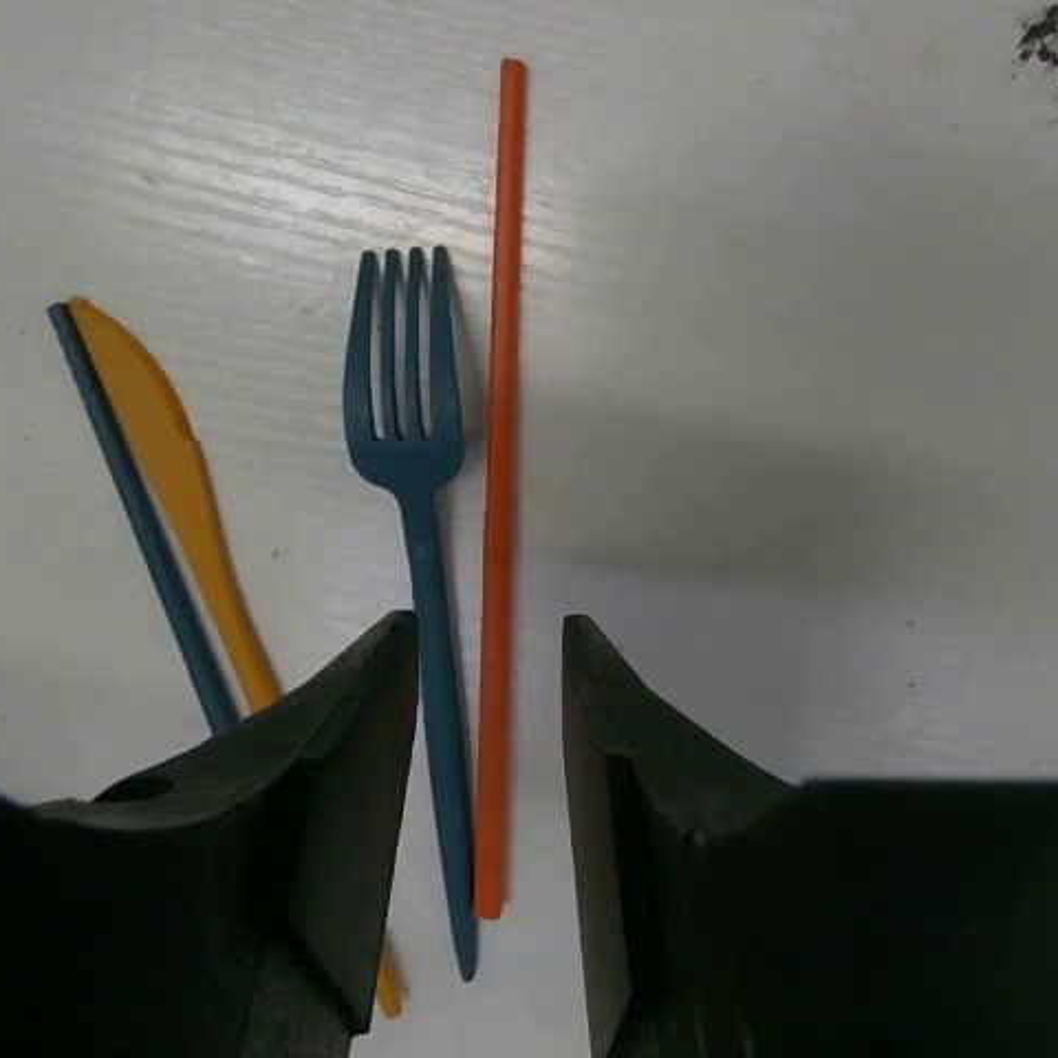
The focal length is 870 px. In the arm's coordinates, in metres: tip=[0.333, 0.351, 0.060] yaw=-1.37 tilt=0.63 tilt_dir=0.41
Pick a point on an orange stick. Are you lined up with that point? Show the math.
Orange stick: pixel (497, 563)
Where the gripper would land if lowered vertically: (521, 566)
Gap right in the image ≈ -0.005 m
Gap up in the image ≈ 0.002 m
Image right, in the arm's axes = (cos(yaw), sin(yaw)) = (cos(-1.37), sin(-1.37)) = (0.199, -0.980)
Image up, in the arm's axes = (-sin(yaw), cos(yaw)) = (0.980, 0.199)
Move = gap right · image right + gap up · image up = -0.005 · (0.199, -0.980) + 0.002 · (0.980, 0.199) = (0.001, 0.005) m
Target = tip + move = (0.333, 0.351) + (0.001, 0.005) = (0.334, 0.356) m
Length of the move = √(0.001² + 0.005²) = 0.005 m
Lined up (within 0.02 m)? 0.005 < 0.02, so yes
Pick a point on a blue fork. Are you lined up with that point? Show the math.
Blue fork: pixel (408, 461)
Where the gripper would land if lowered vertically: (521, 566)
Gap right in the image ≈ -0.020 m
Gap up in the image ≈ 0.026 m
Image right, in the arm's axes = (cos(yaw), sin(yaw)) = (cos(-1.37), sin(-1.37)) = (0.199, -0.980)
Image up, in the arm's axes = (-sin(yaw), cos(yaw)) = (0.980, 0.199)
Move = gap right · image right + gap up · image up = -0.020 · (0.199, -0.980) + 0.026 · (0.980, 0.199) = (0.021, 0.025) m
Target = tip + move = (0.333, 0.351) + (0.021, 0.025) = (0.354, 0.376) m
Length of the move = √(0.021² + 0.025²) = 0.033 m
Lined up (within 0.02 m)? 0.033 ≥ 0.02, so no
